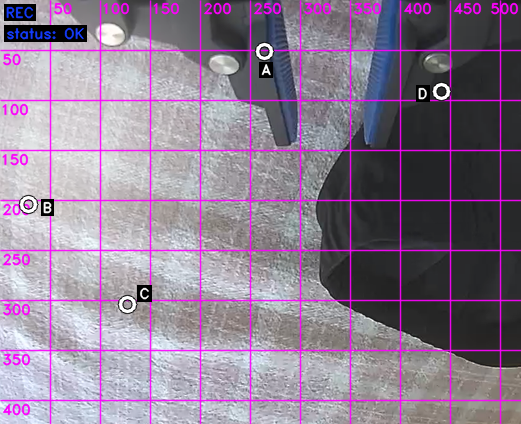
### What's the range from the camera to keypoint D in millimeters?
134

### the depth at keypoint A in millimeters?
79

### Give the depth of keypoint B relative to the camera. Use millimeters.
156

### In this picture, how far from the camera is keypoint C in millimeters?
165

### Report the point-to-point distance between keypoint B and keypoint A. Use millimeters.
139

